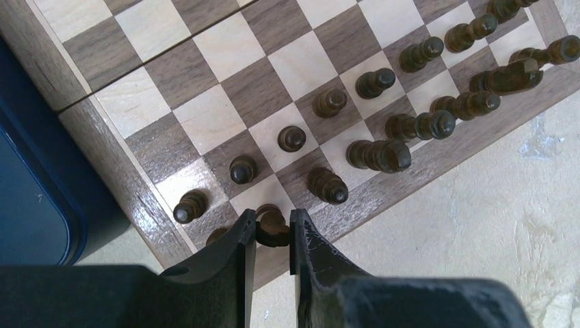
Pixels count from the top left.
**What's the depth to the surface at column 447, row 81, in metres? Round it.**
0.18 m

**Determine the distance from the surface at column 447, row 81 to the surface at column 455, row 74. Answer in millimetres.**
6 mm

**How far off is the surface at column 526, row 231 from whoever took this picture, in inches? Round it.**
9 in

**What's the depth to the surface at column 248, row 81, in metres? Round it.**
0.17 m

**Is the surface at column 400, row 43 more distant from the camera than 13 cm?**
Yes

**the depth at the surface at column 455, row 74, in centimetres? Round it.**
18 cm

